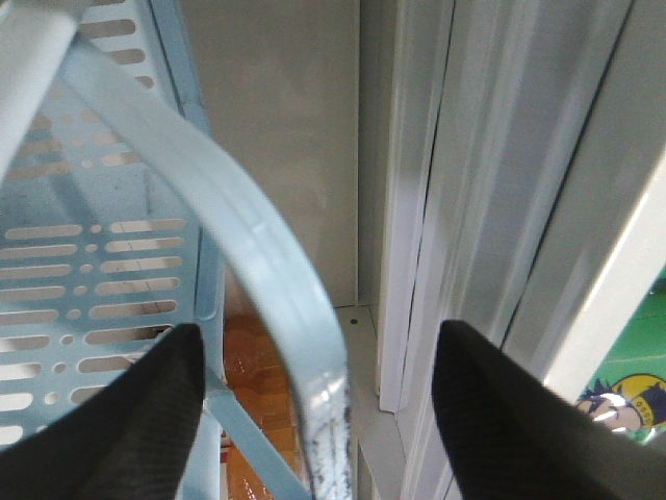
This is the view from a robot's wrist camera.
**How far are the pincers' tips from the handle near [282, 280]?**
37 mm

